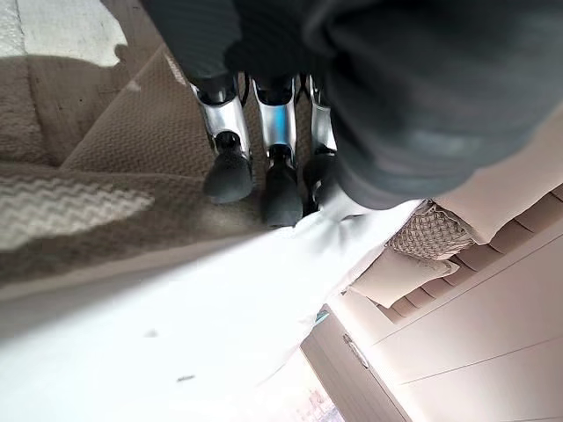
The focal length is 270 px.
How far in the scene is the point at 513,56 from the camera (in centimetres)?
10.0

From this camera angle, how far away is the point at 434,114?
12.1cm

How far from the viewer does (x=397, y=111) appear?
5.04 inches

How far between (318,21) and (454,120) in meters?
0.074

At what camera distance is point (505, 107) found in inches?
4.55

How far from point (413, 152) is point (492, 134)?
0.034 metres

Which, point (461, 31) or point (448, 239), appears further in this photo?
point (448, 239)

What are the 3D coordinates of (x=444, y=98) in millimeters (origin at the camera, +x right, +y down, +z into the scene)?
(65, -53, 114)

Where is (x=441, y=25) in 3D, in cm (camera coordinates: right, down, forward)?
(5.6, -7.3, 10.0)

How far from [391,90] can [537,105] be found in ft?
0.202

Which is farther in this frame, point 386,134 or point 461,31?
point 386,134

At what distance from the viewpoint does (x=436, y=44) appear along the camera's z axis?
0.104m

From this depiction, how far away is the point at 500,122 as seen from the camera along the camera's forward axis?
4.80 inches

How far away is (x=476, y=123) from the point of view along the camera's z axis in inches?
4.82

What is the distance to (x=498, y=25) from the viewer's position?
0.094 m

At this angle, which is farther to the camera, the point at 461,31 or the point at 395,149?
the point at 395,149

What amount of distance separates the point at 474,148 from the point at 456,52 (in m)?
0.050

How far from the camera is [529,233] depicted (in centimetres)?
105.4

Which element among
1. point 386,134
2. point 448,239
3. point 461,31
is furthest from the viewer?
point 448,239

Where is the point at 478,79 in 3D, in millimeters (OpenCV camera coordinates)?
(74, -57, 107)

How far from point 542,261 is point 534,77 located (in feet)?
4.315

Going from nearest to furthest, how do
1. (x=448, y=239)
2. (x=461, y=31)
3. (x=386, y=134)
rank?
(x=461, y=31) → (x=386, y=134) → (x=448, y=239)

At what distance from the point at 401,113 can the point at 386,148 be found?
0.020 metres
